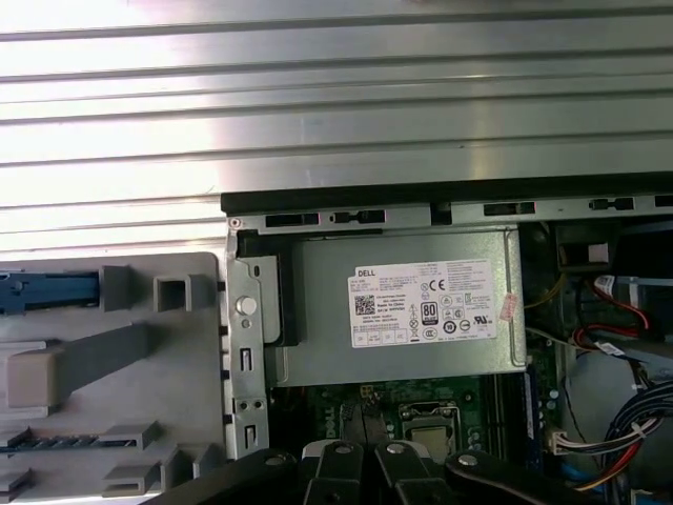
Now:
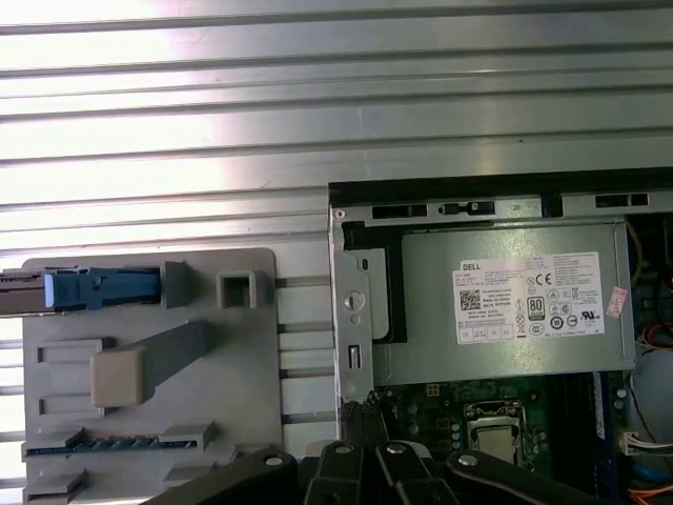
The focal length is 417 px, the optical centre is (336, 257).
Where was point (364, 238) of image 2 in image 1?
[257, 245]
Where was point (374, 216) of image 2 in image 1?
[268, 224]
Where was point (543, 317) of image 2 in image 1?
[436, 321]
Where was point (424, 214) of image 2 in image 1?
[315, 222]
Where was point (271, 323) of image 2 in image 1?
[213, 325]
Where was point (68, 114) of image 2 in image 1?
[16, 120]
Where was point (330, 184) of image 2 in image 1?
[223, 194]
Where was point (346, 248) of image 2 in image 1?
[238, 256]
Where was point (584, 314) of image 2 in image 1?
[476, 318]
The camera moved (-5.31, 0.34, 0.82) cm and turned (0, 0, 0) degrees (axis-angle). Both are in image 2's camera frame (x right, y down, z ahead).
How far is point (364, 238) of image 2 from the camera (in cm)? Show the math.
In image 1: (257, 245)
Lens distortion: small
With the camera's turn undone = (257, 245) rotated by (0, 0, 0) degrees = (257, 245)
Disparity in x = 257 − 364 = -107 px
Pixels from centre = 257 − 336 = -79 px
Depth = (focal length × move right − pixels from centre × move ahead) ÷ disparity = (417 × (-5.31) − (-79) × 0.82) ÷ (-107) = (-2214.27 − (-64.78)) ÷ (-107) = -2149.49 ÷ (-107) = 20.1 cm
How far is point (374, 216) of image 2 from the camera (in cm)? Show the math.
In image 1: (268, 224)
Lens distortion: small
With the camera's turn undone = (268, 224) rotated by (0, 0, 0) degrees = (268, 224)
Disparity in x = 268 − 374 = -106 px
Pixels from centre = 268 − 336 = -68 px
Depth = (focal length × move right − pixels from centre × move ahead) ÷ disparity = (417 × (-5.31) − (-68) × 0.82) ÷ (-106) = (-2214.27 − (-55.76)) ÷ (-106) = -2158.51 ÷ (-106) = 20.4 cm
